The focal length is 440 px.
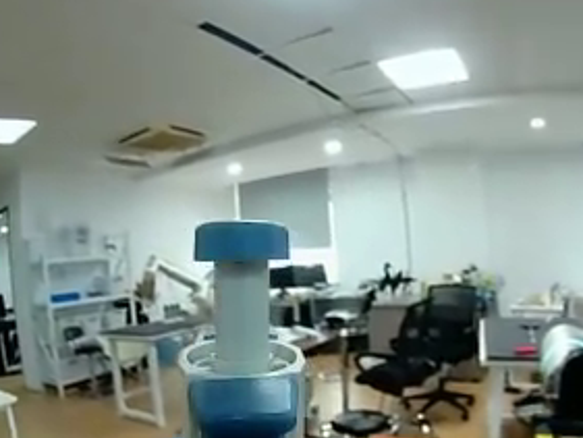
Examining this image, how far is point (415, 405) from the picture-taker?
310.7 centimetres

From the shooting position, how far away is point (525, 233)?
4.72 metres

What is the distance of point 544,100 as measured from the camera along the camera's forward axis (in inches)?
132.96

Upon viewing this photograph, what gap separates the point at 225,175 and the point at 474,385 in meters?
4.25

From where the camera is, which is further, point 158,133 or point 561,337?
point 158,133

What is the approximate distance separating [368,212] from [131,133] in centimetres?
313.1

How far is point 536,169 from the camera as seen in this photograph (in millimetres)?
4716

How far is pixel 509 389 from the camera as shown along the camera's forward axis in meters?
3.32

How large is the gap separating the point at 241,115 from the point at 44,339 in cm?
311.0

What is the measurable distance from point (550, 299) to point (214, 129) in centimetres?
355.8

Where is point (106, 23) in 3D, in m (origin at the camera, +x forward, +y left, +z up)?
(2.178, 0.976, 1.163)

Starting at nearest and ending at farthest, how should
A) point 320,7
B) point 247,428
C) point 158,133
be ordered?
point 247,428 → point 320,7 → point 158,133

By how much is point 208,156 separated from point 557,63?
12.246 feet

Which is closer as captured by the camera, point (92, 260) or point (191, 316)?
point (191, 316)

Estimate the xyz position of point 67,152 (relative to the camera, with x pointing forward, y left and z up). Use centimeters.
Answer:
(425.0, 232.4, 81.1)

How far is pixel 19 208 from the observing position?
420.9 cm

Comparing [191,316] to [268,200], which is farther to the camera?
[268,200]

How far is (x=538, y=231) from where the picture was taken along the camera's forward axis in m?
4.66

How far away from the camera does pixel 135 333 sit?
3.22 meters

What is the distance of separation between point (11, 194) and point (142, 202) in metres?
1.73

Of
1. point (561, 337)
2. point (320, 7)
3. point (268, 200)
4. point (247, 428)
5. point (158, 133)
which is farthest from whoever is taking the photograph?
point (268, 200)

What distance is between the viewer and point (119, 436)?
9.176 feet

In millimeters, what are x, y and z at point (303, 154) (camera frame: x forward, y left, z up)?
(5442, -162, 801)
